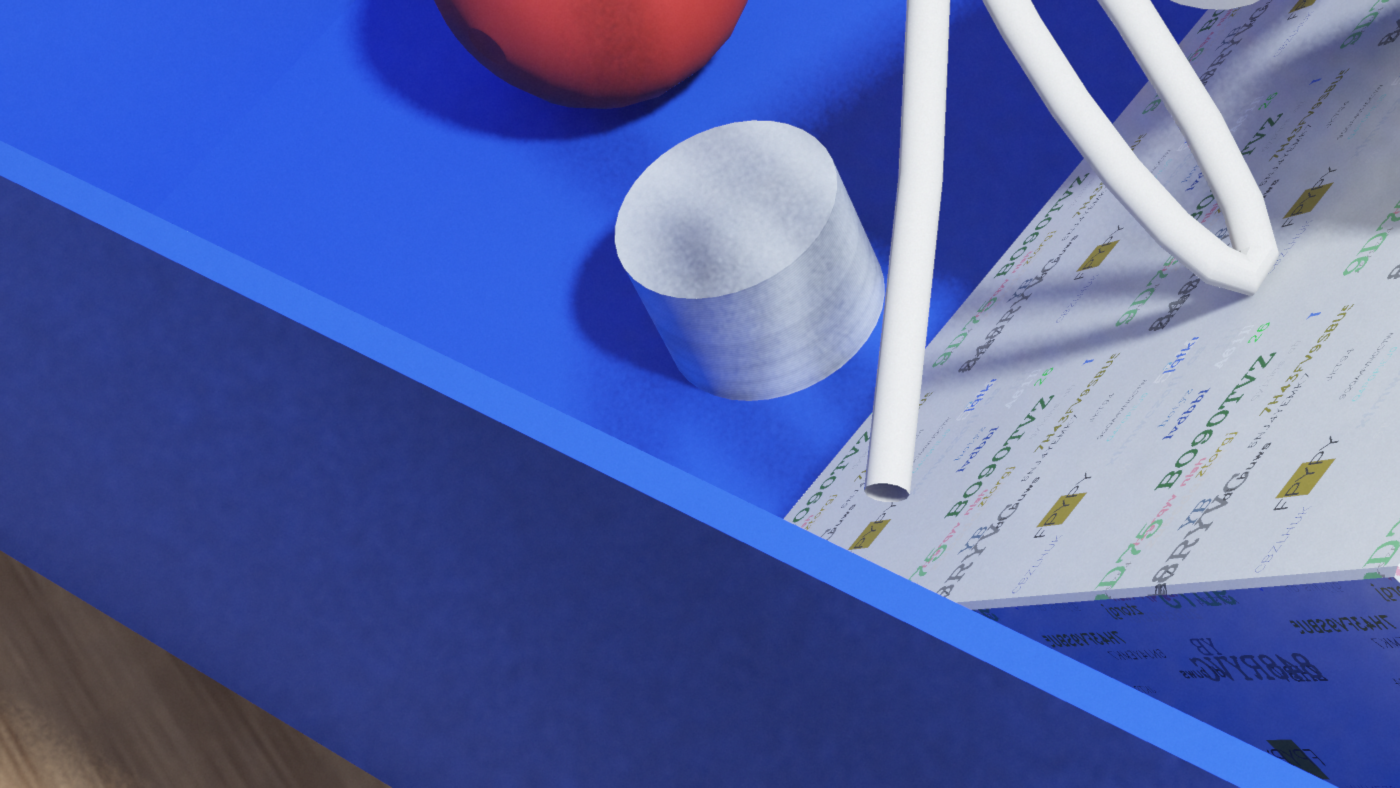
The cylinder has a depth from the camera of sixty centimetres.
The width across the cylinder works out to four centimetres.
